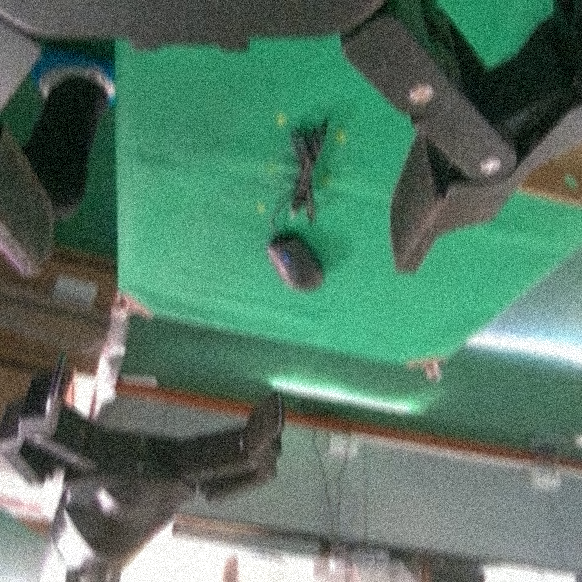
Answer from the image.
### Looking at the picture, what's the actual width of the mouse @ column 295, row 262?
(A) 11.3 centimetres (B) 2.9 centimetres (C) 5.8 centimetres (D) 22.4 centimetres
(C) 5.8 centimetres

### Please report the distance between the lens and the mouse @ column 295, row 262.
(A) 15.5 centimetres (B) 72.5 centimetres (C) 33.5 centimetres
(B) 72.5 centimetres

